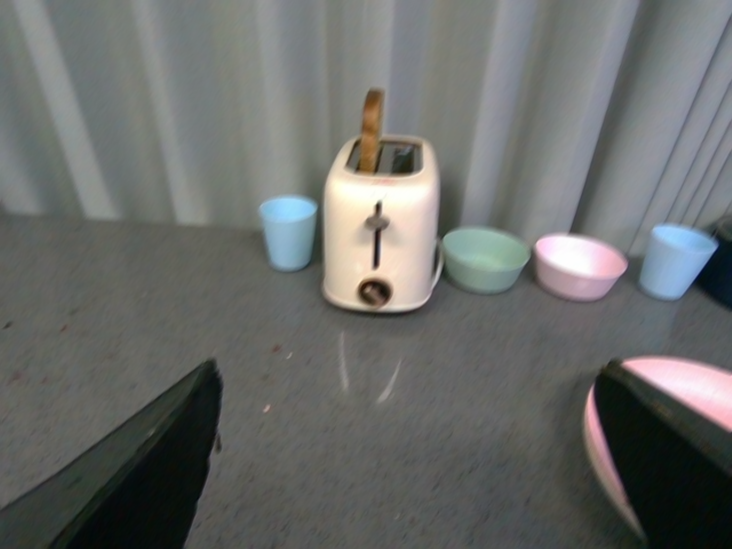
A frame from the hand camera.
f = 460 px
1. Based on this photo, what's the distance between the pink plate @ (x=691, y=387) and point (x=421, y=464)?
About 28.1 cm
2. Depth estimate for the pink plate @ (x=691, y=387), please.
About 44.0 cm
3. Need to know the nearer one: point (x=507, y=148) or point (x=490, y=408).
Point (x=490, y=408)
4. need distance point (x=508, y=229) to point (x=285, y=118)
About 38.9 cm
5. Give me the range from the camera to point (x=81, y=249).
About 70.0 cm
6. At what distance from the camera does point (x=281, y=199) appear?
About 67.4 cm
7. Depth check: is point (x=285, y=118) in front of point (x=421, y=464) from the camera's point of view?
No
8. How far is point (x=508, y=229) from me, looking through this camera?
About 74.3 cm
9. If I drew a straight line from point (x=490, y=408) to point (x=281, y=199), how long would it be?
About 41.6 cm
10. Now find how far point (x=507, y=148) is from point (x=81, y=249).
About 66.6 cm
